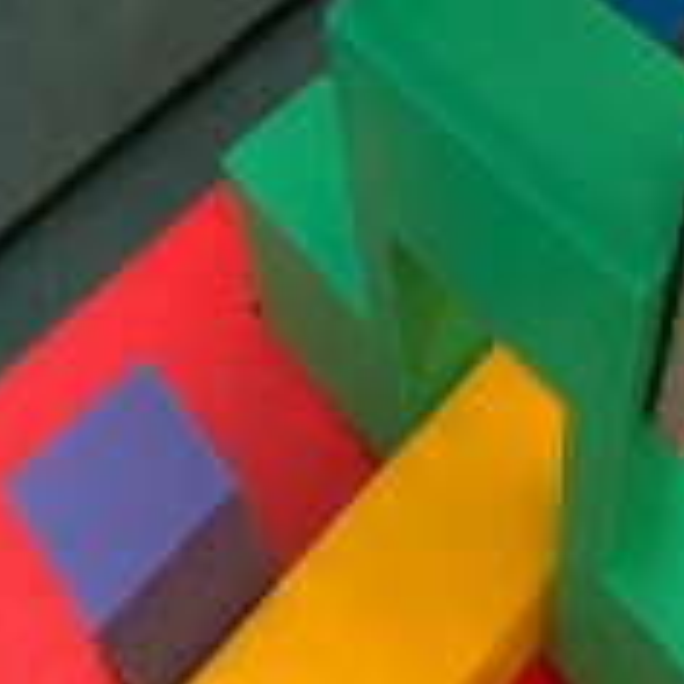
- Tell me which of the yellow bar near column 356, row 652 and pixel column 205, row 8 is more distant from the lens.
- Looks like pixel column 205, row 8.
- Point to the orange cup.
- I can't find the orange cup in this picture.
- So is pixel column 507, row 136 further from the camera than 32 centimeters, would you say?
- No
